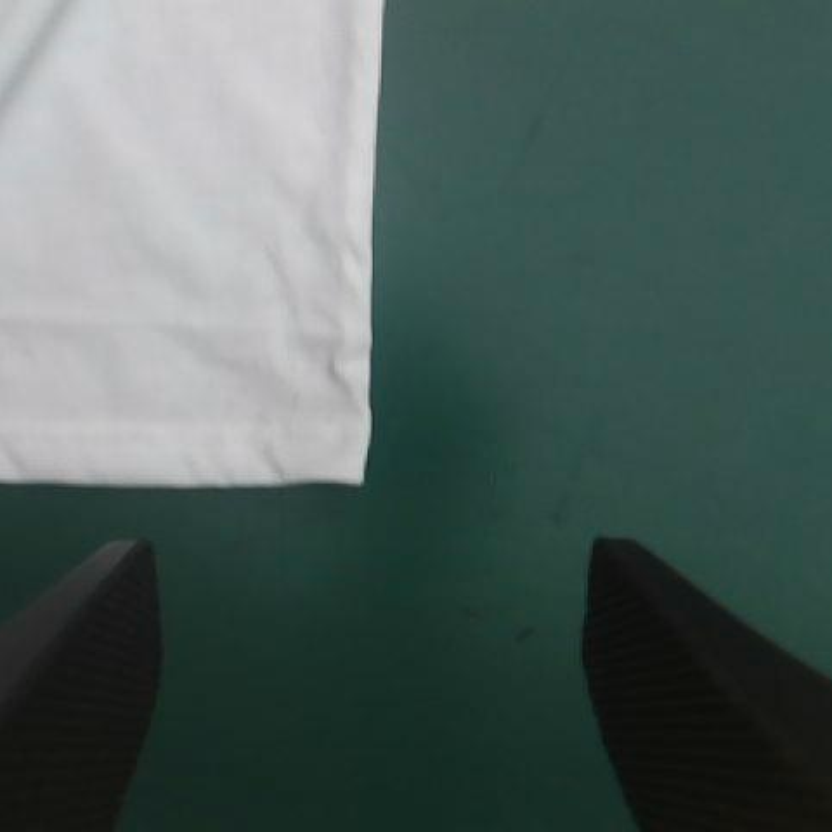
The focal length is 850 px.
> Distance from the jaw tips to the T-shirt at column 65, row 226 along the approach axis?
18.0 cm.
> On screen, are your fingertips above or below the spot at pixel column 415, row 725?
Above.
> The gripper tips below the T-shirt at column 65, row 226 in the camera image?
Yes.
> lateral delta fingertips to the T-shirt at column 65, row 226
9.8 cm to the left.
